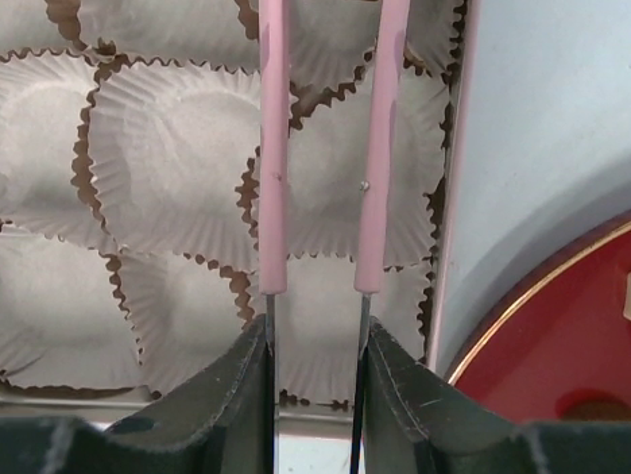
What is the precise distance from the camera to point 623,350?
0.225m

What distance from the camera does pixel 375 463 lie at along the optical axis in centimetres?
9.3

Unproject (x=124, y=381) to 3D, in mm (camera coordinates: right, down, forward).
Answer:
(-76, 58, 209)

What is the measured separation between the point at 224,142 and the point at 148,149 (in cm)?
2.9

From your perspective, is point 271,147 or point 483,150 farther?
point 483,150

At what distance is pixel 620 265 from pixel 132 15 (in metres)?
0.208

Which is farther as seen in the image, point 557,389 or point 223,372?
point 557,389

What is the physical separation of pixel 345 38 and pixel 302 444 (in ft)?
0.608

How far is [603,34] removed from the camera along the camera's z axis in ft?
0.621

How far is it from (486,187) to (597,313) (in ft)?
0.247

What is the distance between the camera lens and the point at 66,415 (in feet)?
0.642

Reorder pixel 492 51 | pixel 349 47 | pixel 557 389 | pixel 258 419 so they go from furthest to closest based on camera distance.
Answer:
pixel 557 389 > pixel 492 51 > pixel 349 47 > pixel 258 419

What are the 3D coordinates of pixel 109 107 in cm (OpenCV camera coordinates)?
(-7.0, -4.4, 18.1)

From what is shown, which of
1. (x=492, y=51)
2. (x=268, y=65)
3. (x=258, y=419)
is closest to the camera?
(x=258, y=419)

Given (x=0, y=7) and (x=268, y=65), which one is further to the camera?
(x=0, y=7)

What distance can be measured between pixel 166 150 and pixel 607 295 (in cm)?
18.8

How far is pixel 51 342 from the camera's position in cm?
22.8

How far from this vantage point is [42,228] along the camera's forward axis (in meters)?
0.192

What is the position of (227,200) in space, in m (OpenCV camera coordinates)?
(-0.034, -0.014, 0.203)

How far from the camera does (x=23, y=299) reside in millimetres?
225

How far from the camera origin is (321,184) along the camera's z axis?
19.6 cm

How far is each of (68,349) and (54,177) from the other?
2.91 inches

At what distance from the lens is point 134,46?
17.8 centimetres
